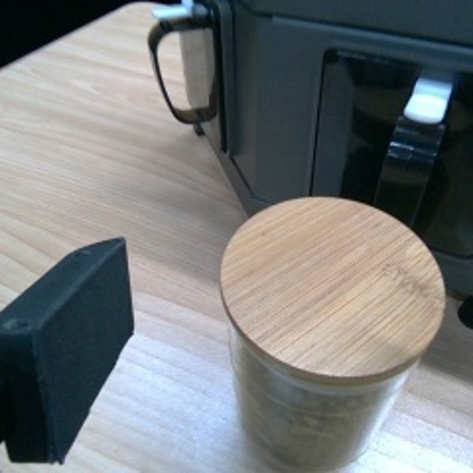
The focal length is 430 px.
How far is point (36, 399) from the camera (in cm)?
6.2
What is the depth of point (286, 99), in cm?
17.9
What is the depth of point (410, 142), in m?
0.143
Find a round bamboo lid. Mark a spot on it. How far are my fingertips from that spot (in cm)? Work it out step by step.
Where the fingertips would meet: at (298, 261), depth ≈ 11.2 cm
Round bamboo lid: at (334, 294), depth ≈ 12.4 cm
Ahead = object depth - fingertip depth = 12.4 - 11.2 = 1.2 cm
Right of the fingertips ≈ 1.1 cm
Down from the fingertips ≈ 1.0 cm
Distance = √(ahead² + right² + down²) = √(1.2² + 1.1² + 1.0²) = 1.9 cm
